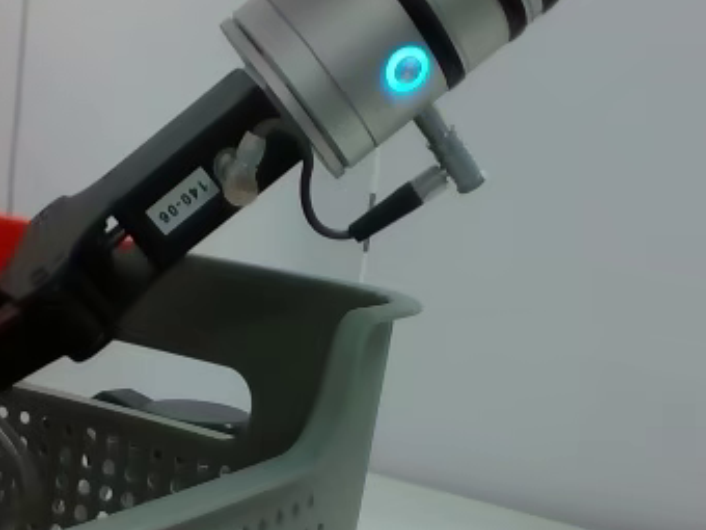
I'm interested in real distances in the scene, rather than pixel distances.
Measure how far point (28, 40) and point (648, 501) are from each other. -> About 533 mm
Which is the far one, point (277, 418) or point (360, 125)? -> Point (277, 418)
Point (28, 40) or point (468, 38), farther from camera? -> Point (28, 40)
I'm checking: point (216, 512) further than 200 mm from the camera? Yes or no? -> Yes
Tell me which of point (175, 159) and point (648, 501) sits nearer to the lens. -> Point (175, 159)
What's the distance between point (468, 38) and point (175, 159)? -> About 94 mm
